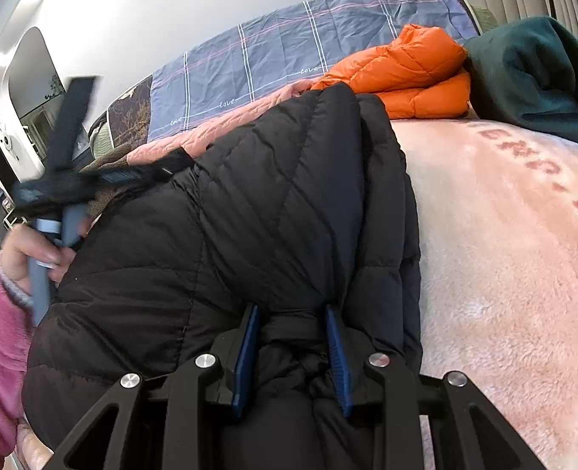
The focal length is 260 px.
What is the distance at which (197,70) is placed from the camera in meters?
1.00

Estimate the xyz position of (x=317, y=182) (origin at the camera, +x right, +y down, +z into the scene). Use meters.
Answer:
(0.012, -0.023, 0.113)

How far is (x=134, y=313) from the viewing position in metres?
0.11

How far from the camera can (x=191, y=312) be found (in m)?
0.11

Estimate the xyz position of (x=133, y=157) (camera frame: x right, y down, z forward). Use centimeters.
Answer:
(-34.8, -17.8, 49.6)

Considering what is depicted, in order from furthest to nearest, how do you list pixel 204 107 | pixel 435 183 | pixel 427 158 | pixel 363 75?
pixel 204 107 → pixel 363 75 → pixel 427 158 → pixel 435 183

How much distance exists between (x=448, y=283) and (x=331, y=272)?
0.06 meters

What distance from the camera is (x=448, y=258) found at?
0.12 meters

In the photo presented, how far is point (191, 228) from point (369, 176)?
9.6cm

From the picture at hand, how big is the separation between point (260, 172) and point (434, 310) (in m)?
0.11

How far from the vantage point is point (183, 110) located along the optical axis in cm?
103.8

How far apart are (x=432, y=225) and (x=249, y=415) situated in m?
0.14

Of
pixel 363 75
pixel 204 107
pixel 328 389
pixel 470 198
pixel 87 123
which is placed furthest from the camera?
pixel 87 123

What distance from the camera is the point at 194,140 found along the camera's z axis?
427mm

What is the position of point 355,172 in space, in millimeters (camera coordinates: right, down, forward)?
(32, -30, 119)

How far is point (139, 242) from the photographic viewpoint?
130 mm

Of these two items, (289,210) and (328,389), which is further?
(289,210)

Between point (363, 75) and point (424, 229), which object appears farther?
point (363, 75)

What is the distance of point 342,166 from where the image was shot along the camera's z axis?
0.382 feet

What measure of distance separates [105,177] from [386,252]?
187 millimetres

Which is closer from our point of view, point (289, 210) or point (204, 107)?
point (289, 210)

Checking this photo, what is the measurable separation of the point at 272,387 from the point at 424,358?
0.219ft

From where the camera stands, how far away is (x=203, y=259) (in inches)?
4.95
